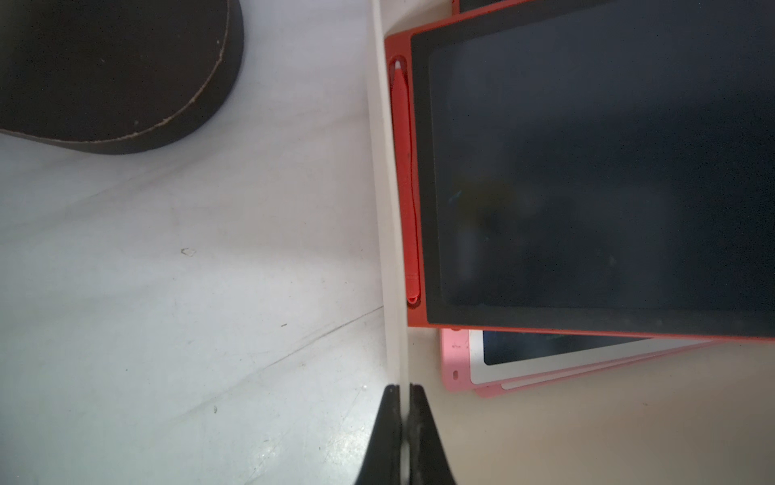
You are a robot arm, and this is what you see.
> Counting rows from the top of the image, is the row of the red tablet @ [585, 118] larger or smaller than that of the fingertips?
smaller
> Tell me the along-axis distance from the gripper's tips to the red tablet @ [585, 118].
60 mm
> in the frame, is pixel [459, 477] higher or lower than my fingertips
lower
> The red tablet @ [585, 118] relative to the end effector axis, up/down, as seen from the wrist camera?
up 80 mm
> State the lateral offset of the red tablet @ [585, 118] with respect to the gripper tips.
right 77 mm
